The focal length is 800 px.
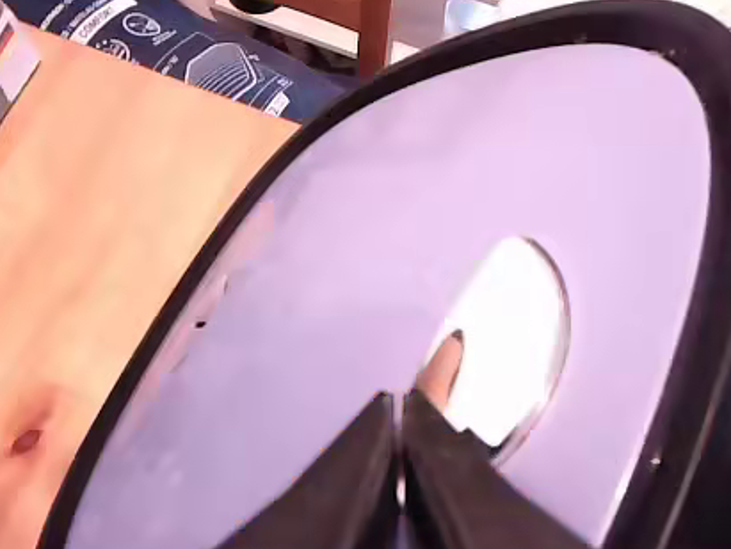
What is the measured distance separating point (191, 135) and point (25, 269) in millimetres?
136

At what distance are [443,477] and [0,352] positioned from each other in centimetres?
44.4

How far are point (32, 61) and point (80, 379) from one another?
229 millimetres

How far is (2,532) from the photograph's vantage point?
17.51 inches

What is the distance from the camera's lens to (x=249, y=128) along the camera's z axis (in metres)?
0.546

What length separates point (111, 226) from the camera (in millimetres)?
516

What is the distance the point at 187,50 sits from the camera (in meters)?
0.667

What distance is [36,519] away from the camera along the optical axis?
44.8 cm

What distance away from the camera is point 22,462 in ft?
1.507

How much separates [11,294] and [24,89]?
0.500ft

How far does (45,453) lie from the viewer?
0.461 meters

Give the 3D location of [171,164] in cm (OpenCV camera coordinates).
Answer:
(-12.9, -7.4, 53.5)

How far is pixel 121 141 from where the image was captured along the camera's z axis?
0.540 m

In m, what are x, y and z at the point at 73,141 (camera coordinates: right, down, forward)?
(-0.196, -0.090, 0.539)

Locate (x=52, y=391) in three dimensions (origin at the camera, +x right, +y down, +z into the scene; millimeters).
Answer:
(-182, 68, 475)

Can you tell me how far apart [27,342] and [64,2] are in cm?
33.0

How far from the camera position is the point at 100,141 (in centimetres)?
54.0
